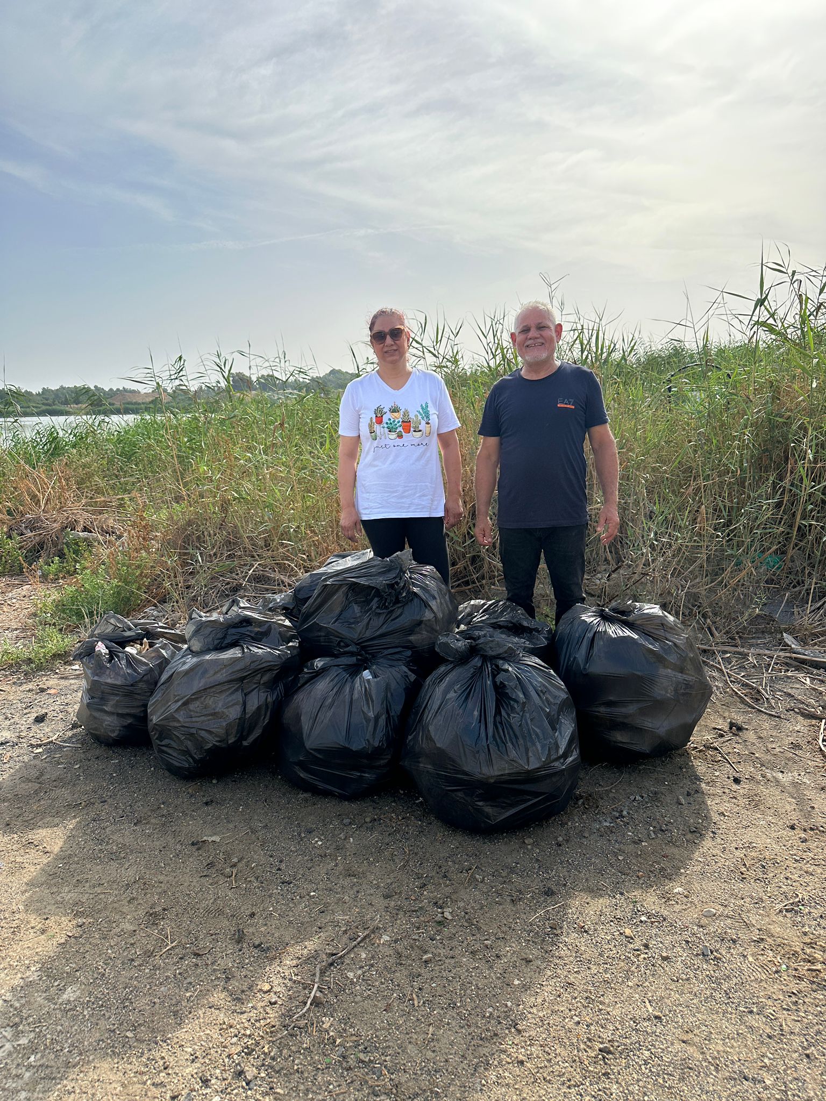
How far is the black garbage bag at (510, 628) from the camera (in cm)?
268.9
